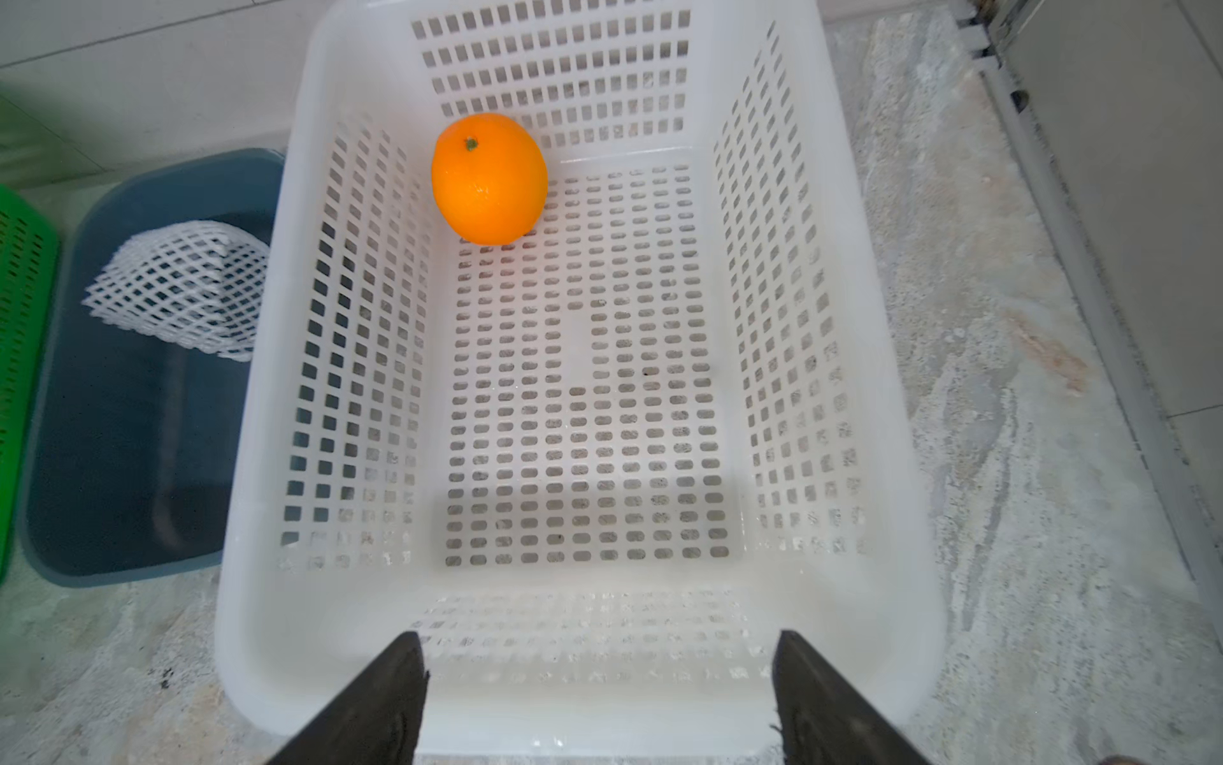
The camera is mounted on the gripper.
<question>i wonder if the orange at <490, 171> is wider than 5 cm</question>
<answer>Yes.</answer>
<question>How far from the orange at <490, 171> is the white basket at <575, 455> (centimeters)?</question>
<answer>Roughly 17.2 cm.</answer>
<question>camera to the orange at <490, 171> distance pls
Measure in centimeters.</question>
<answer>Somewhere near 26.4 cm.</answer>
